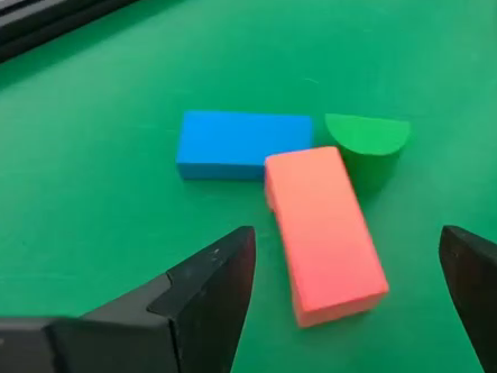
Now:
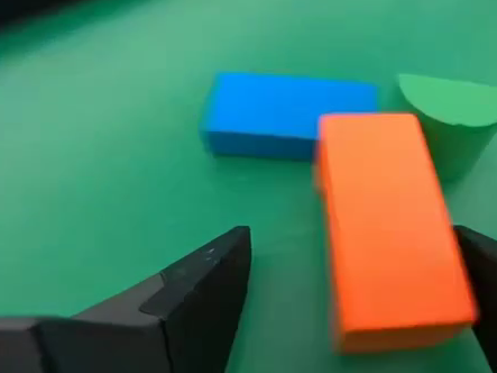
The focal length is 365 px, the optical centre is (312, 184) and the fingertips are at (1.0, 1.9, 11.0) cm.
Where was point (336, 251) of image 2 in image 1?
[285, 255]
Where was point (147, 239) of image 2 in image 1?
[138, 250]
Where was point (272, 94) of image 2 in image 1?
[229, 130]
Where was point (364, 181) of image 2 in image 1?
[300, 203]
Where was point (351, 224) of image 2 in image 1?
[294, 235]
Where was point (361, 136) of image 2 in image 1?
[297, 168]
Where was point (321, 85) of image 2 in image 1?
[268, 121]
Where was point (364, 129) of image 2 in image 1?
[299, 162]
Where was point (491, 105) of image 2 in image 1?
[394, 136]
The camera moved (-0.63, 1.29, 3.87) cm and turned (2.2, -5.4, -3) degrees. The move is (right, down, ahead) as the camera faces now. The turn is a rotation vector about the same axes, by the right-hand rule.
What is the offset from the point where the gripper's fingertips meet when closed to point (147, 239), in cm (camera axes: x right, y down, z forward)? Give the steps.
In image 1: (138, 250)
Lens distortion: small
Without the rotation = (138, 250) rotated by (-2.2, 5.4, 3) degrees = (174, 254)
Parallax in x = 174 − 147 = 27 px
Pixels from centre = 174 − 312 = -138 px
Depth = (focal length × move right − pixels from centre × move ahead) / parallax = (365 × (-0.63) − (-138) × 3.87) / 27 = (-229.95 − (-534.06)) / 27 = 304.11 / 27 = 11.3 cm
Right of the camera = (x − centre x) × depth / focal length = (147 − 312) × 11.3 / 365 = -5.1 cm
Down from the camera = (y − centre y) × depth / focal length = (239 − 184) × 11.3 / 365 = 1.7 cm
Offset = (right, down, depth) − fingertips = (-5.1, 1.7, 11.3) − (1.0, 1.9, 11.0) = (-6.1, -0.2, 0.3) cm
Between the fingers? no
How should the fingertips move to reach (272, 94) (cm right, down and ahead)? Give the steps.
In image 1: (229, 130)
Lens distortion: small
Without the rotation = (229, 130) rotated by (-2.2, 5.4, 3) degrees = (267, 142)
Parallax in y = 142 − 94 = 48 px
Pixels from centre = 142 − 184 = -42 px
Depth = (focal length × move down − pixels from centre × move ahead) / parallax = (365 × 1.29 − (-42) × 3.87) / 48 = (470.85 − (-162.54)) / 48 = 633.39 / 48 = 13.2 cm
Right of the camera = (x − centre x) × depth / focal length = (272 − 312) × 13.2 / 365 = -1.4 cm
Down from the camera = (y − centre y) × depth / focal length = (94 − 184) × 13.2 / 365 = -3.3 cm
Offset = (right, down, depth) − fingertips = (-1.4, -3.3, 13.2) − (1.0, 1.9, 11.0) = (-2.4, -5.2, 2.2) cm
Between the fingers? no
